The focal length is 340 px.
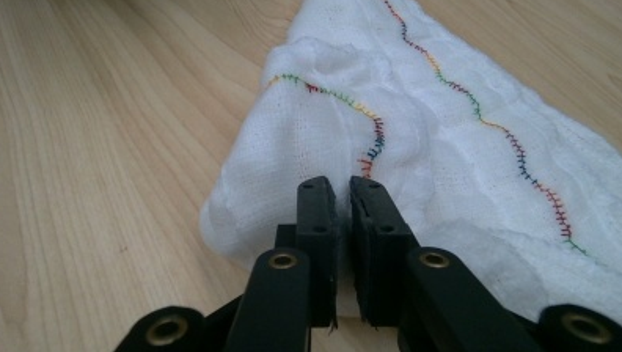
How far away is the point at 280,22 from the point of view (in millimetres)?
197

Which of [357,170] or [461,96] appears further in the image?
[461,96]

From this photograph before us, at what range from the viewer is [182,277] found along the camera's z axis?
126 millimetres

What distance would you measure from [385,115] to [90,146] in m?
0.13

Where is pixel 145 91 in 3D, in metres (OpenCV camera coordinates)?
(-0.081, -0.041, 0.167)

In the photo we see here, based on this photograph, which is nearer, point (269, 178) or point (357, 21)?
point (269, 178)

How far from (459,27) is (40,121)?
0.744 ft

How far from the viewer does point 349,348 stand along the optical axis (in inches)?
4.62

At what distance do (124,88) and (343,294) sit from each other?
145 millimetres

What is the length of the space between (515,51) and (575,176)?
0.09 meters

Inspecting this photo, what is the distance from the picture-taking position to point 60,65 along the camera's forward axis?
0.564ft

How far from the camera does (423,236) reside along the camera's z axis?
118mm

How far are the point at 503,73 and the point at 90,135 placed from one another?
0.667 ft

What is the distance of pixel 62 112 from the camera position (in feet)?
0.52

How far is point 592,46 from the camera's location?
0.20m

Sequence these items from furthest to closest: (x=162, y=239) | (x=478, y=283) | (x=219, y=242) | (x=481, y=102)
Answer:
(x=481, y=102)
(x=162, y=239)
(x=219, y=242)
(x=478, y=283)

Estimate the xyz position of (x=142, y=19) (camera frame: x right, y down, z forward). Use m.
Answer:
(-0.095, -0.088, 0.192)

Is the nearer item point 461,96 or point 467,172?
point 467,172

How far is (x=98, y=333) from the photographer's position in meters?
0.12

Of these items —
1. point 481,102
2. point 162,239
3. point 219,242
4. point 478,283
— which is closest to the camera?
point 478,283

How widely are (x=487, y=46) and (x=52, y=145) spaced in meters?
0.23

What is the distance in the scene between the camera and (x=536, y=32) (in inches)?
8.11

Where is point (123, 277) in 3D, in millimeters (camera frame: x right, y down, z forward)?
(-69, 37, 124)
